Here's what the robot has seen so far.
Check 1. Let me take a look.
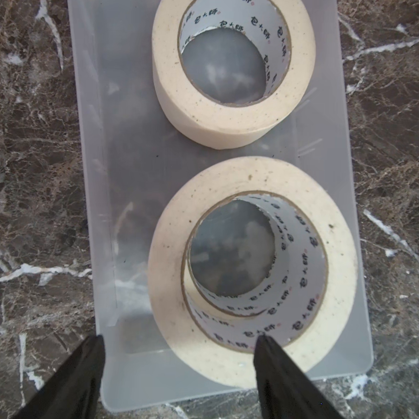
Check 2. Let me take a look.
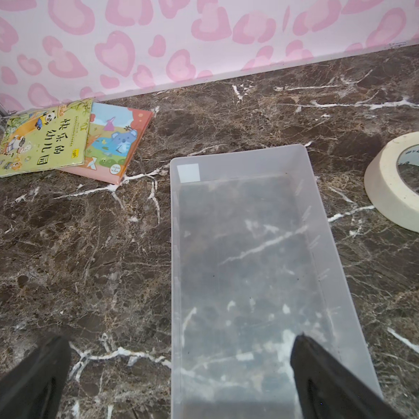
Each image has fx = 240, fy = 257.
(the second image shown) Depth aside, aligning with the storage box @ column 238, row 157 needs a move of 8 centimetres right and 1 centimetre up.
